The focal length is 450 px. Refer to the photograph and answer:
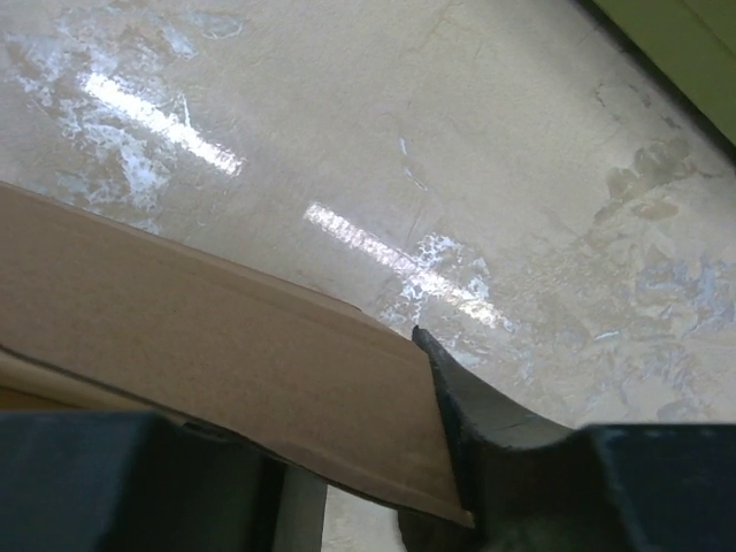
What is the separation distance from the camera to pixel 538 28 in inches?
9.99

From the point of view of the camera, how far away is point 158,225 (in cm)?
23.3

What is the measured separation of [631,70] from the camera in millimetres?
260

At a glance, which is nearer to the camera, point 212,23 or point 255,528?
point 255,528

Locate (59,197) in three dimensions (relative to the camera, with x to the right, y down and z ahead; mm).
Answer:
(-162, -44, 227)

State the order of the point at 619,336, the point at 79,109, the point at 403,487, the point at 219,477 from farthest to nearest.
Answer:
the point at 619,336 > the point at 79,109 > the point at 403,487 > the point at 219,477

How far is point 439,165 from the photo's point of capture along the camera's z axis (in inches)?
9.80

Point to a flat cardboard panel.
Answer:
(230, 345)

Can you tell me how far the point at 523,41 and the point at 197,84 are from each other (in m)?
0.180

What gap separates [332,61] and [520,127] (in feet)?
0.359

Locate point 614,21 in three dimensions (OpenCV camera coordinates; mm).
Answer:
(126, -139, 238)

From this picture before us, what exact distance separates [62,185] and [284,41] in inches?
5.36

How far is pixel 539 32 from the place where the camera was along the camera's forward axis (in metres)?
0.254

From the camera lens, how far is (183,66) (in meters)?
0.233

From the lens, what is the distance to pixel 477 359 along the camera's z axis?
253 mm

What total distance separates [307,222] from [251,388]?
16.6 centimetres

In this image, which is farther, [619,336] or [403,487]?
[619,336]

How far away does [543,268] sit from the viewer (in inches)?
10.11
